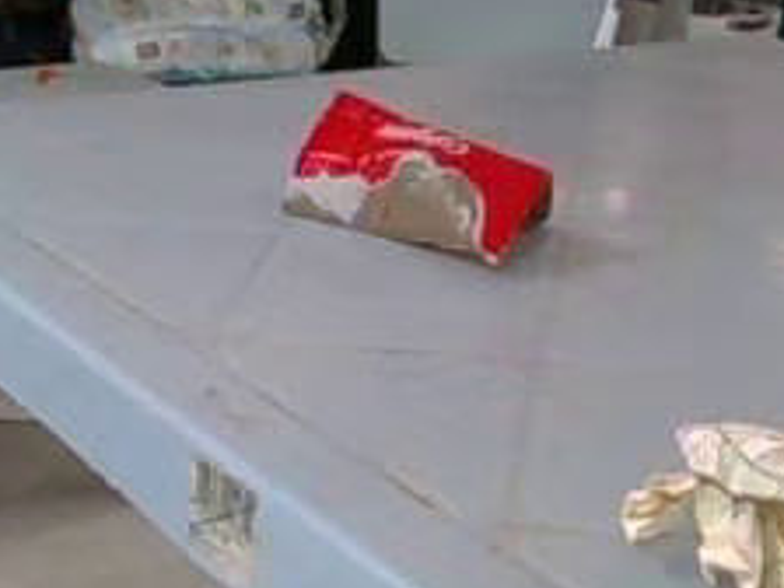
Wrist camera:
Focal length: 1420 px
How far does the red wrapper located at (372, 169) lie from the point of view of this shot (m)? It's roughly 0.577 m from the lens.
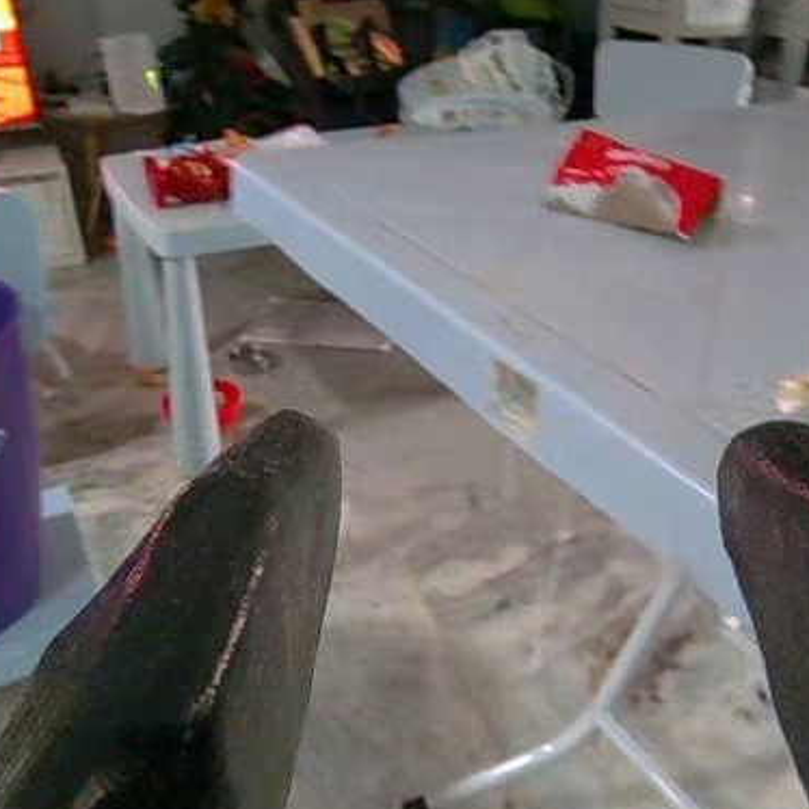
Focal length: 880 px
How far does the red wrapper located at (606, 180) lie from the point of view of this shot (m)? It's roughly 0.549 m from the lens.
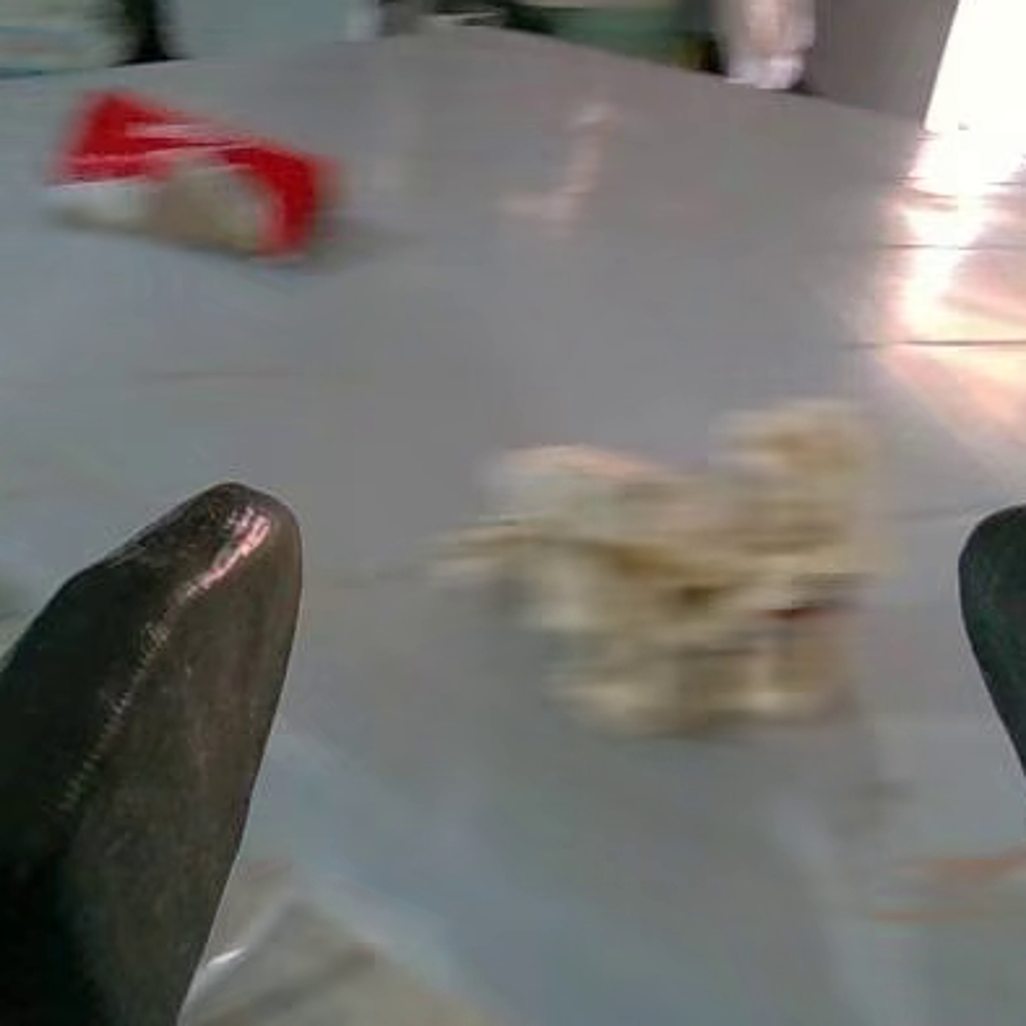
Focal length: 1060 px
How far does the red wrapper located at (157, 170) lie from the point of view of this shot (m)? It's roughly 0.406 m from the lens.
